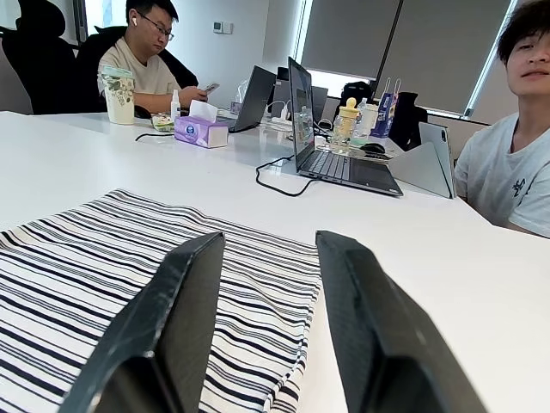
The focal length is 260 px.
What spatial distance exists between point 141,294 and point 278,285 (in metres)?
0.210

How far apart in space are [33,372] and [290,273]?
0.212 metres

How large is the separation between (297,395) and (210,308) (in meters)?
0.124

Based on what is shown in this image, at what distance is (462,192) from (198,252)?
3.339 feet

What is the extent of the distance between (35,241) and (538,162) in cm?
98.5

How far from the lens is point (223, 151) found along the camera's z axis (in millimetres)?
743

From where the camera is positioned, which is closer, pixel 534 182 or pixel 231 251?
pixel 231 251

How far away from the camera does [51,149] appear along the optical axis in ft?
1.699

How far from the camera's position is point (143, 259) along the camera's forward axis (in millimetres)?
266

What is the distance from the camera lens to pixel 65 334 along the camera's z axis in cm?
18.1

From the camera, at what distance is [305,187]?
53.5 centimetres

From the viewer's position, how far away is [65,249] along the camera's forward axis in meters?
0.258

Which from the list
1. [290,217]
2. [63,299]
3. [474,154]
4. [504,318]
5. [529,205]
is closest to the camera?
[63,299]

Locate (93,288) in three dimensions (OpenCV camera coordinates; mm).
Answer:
(-153, 57, 221)

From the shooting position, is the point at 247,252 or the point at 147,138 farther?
the point at 147,138

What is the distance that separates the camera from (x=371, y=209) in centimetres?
51.4

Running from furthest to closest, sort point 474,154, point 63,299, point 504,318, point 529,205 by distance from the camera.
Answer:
1. point 474,154
2. point 529,205
3. point 504,318
4. point 63,299

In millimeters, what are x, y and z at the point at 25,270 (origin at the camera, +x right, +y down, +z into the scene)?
(-216, 42, 225)

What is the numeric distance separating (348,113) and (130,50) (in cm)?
99.9

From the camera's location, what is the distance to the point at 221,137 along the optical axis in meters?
0.781

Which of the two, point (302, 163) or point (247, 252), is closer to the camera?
point (247, 252)

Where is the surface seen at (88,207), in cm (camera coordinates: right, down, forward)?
(-23.6, -1.8, 33.3)

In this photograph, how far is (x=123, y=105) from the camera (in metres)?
0.798
